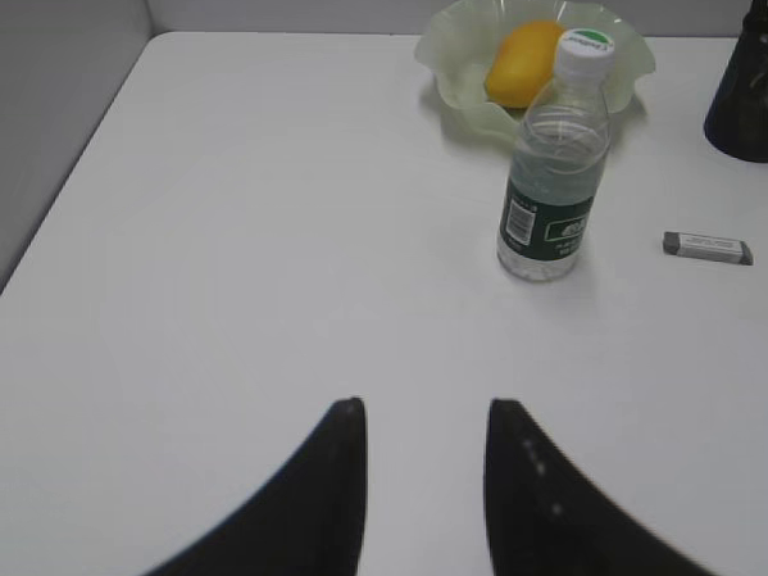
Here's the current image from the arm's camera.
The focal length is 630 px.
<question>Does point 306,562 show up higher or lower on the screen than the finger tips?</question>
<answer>Point 306,562 is lower in the image.</answer>
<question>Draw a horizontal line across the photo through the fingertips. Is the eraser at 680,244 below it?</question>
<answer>No.</answer>
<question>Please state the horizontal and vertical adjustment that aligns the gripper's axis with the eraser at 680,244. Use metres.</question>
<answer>It's 0.19 m right and 0.07 m down in the gripper's frame.</answer>
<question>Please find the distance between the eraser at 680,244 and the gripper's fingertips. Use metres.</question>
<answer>0.40 m, roughly.</answer>
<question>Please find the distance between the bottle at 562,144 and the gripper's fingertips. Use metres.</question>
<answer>0.29 m, roughly.</answer>
